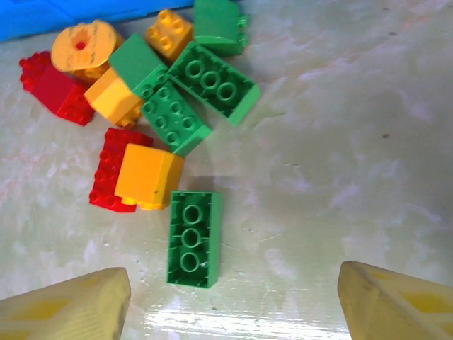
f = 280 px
the lone green brick at column 192, row 239 breadth ... 3.6 cm
true length of the lone green brick at column 192, row 239 ... 6.3 cm
the worktop at column 354, row 142 z-depth ... 18.6 cm
